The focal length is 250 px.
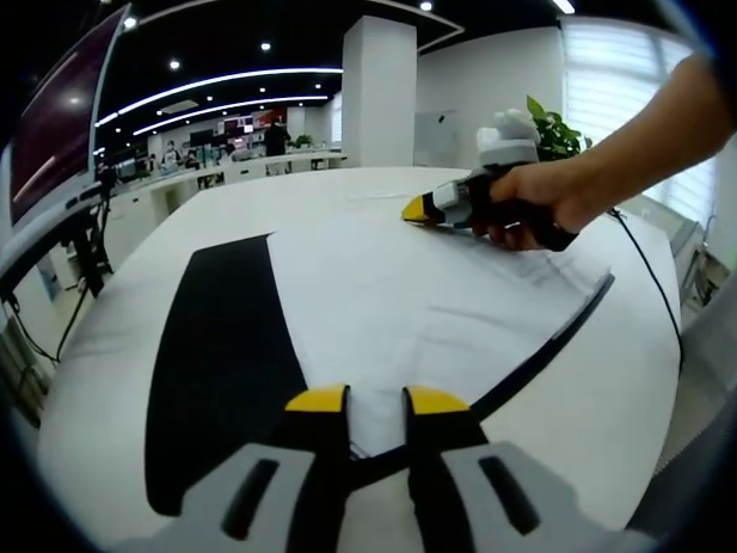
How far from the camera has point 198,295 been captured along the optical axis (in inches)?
7.78

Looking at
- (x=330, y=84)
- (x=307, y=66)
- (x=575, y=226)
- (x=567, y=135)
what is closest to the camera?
(x=575, y=226)

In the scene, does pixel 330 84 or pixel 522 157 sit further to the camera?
pixel 330 84

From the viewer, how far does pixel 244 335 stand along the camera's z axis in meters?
0.158

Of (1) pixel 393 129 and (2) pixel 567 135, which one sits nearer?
(2) pixel 567 135

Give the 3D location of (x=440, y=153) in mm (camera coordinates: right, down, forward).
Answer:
(991, -1719, 3111)

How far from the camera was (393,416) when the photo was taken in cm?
10.7

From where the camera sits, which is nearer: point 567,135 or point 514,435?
point 514,435

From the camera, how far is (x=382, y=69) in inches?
83.91

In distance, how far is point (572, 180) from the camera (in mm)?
147

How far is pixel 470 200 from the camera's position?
0.766ft

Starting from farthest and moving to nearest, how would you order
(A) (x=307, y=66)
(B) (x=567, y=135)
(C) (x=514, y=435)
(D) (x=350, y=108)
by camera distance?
(A) (x=307, y=66)
(D) (x=350, y=108)
(B) (x=567, y=135)
(C) (x=514, y=435)

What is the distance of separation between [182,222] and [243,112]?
23.038 feet

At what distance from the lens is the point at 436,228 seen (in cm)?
31.2

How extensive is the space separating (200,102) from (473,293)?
281.49 inches

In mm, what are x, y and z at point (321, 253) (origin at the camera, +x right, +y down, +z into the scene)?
(-49, -24, 261)

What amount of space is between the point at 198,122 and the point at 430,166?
20.335ft

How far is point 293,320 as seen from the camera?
0.172 metres

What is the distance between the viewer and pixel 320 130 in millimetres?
5900

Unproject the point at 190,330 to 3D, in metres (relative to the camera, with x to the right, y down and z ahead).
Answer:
(-0.139, 0.042, 0.157)

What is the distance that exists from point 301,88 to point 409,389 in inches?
284.42

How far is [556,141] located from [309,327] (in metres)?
0.936

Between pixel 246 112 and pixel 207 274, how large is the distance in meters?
7.312
